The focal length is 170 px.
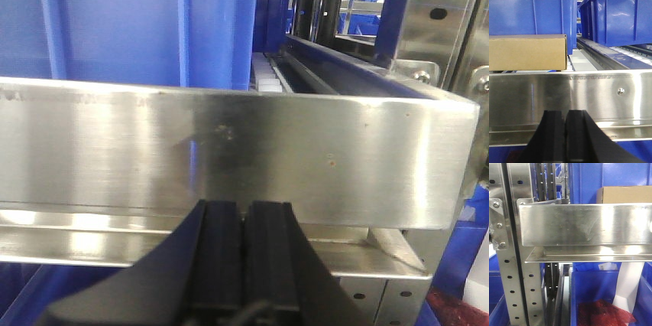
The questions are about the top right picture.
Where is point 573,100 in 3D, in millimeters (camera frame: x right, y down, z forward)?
(3, 22, 205)

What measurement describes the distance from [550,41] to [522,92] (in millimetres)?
106

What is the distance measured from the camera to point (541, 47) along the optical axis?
0.884 feet

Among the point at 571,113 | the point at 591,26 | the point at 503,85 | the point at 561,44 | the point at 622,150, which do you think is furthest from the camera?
the point at 591,26

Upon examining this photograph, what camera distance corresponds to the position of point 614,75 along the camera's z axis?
0.652ft

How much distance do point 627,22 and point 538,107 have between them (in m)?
0.48

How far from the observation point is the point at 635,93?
209mm

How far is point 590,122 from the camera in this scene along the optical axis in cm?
9.6

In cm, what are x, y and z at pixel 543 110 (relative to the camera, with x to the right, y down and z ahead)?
(-3.4, 3.6, 20.7)

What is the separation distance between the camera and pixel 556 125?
3.67 inches

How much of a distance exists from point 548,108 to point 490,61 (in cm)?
14.6

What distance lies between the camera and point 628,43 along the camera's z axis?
1.926 feet

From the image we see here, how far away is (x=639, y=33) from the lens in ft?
1.88

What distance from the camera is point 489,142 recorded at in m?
0.21

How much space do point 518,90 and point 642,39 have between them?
0.52 m

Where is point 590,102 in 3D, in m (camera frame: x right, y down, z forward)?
(0.025, 0.025, 0.207)

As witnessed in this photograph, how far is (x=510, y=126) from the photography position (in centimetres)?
21.0

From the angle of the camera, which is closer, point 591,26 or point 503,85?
point 503,85

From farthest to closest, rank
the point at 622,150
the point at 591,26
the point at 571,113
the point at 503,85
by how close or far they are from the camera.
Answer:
the point at 591,26, the point at 503,85, the point at 571,113, the point at 622,150

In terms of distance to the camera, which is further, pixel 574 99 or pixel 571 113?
pixel 574 99

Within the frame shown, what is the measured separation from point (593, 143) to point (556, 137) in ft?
0.06

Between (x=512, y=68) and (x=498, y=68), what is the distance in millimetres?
22

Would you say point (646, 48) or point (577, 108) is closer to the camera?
point (577, 108)
